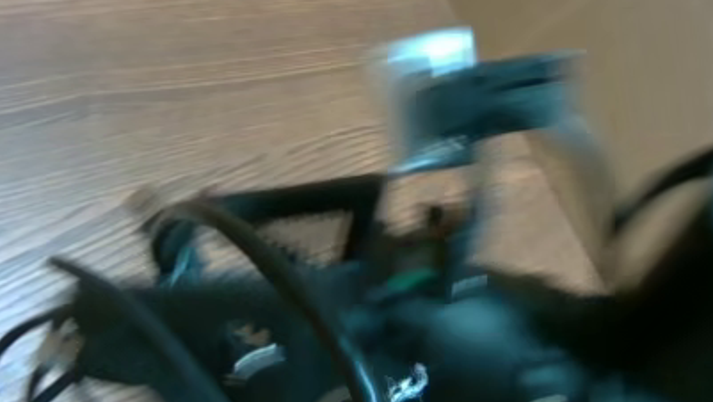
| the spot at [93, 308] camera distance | 17.1 cm. |
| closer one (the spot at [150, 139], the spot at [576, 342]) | The spot at [576, 342]. |
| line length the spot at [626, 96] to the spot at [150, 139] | 66.3 cm. |
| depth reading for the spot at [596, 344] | 17.4 cm. |
